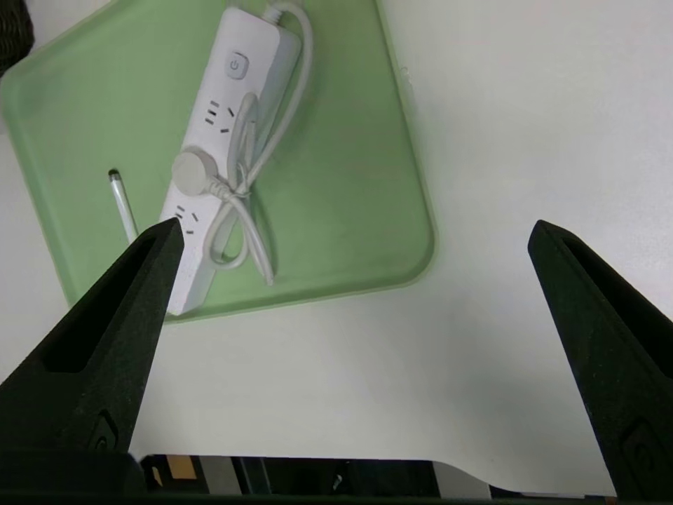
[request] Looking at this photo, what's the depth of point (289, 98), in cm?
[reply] 33.2 centimeters
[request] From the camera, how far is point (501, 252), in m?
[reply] 0.301 meters
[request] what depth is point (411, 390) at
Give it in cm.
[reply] 34.5 centimeters
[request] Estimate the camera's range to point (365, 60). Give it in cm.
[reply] 30.6 centimeters
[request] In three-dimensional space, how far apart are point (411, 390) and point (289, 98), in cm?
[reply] 23.5 centimeters
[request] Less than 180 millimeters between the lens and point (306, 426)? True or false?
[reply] False
